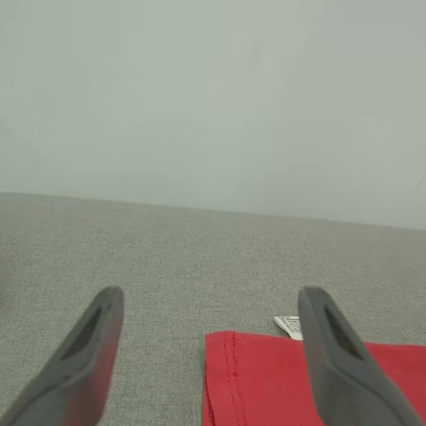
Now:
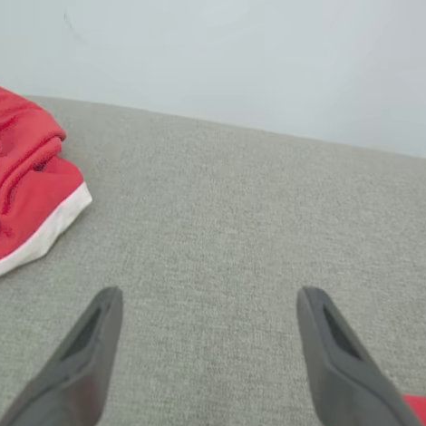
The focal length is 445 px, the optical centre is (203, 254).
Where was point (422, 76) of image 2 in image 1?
[319, 146]
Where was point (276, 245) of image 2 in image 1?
[169, 321]
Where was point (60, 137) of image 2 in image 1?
out of view
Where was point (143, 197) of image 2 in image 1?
[50, 287]
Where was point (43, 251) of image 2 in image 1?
out of view
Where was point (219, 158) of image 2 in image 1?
[127, 241]
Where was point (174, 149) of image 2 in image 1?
[85, 236]
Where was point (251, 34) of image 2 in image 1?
[163, 121]
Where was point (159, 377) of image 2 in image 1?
out of view
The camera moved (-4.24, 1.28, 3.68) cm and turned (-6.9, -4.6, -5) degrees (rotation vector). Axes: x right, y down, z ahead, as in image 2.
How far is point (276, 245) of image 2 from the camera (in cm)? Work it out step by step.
Match in image 1: (169, 321)
Lens distortion: small
With the camera's turn undone = (169, 321) rotated by (6.9, 4.6, 5) degrees = (202, 265)
Parallax in x = 202 − 276 = -74 px
Pixels from centre = 202 − 203 = -1 px
Depth = (focal length × move right − pixels from centre × move ahead) ÷ parallax = (445 × (-4.24) − (-1) × 3.68) ÷ (-74) = (-1886.8 − (-3.68)) ÷ (-74) = -1883.12 ÷ (-74) = 25.4 cm
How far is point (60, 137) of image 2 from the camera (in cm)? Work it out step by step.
Match in image 1: out of view, so can't triangulate
Estimated depth ≈ 27.5 cm
